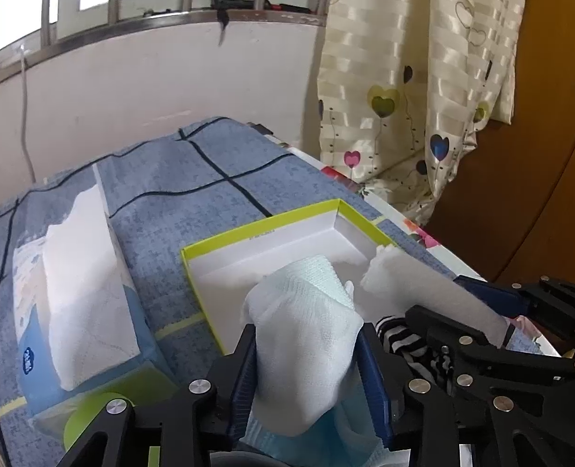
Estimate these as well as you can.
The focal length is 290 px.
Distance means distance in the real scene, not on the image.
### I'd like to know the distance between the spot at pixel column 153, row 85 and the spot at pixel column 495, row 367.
approximately 598 millimetres

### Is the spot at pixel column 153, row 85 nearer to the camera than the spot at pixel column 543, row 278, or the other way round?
the spot at pixel column 543, row 278

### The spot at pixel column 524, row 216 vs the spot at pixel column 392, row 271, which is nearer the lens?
the spot at pixel column 392, row 271

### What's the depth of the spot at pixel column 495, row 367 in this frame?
approximately 89 millimetres

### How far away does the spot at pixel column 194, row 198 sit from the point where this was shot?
approximately 301 millimetres

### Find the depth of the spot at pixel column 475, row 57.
approximately 486 millimetres

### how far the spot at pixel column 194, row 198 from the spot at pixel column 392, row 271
approximately 224 millimetres

